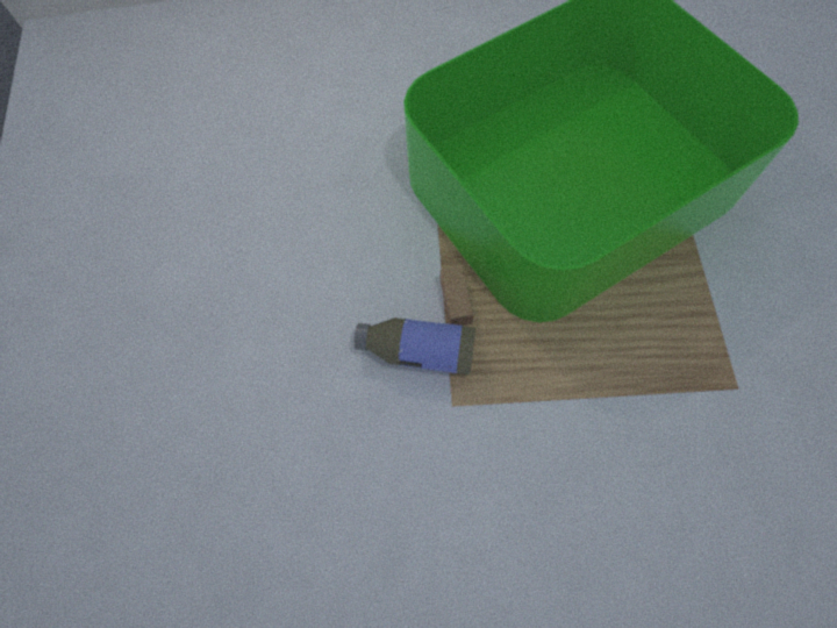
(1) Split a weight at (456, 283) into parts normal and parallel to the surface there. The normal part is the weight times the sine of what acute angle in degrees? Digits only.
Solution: 90
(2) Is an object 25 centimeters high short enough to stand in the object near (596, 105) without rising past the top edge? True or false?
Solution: false
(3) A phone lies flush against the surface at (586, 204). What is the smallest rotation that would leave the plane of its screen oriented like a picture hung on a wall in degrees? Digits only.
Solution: 90
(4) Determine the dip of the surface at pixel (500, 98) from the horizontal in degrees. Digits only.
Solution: 90
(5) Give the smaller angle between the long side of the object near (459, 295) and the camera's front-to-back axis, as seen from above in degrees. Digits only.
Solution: 6
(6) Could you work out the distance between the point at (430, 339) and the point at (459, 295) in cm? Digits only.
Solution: 7
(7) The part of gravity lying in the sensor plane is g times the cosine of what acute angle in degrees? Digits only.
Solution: 66
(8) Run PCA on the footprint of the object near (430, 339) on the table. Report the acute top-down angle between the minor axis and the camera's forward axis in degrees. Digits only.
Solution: 9
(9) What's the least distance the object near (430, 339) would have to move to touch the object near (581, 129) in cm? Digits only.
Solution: 5
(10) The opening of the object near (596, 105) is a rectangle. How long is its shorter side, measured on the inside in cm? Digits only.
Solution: 29
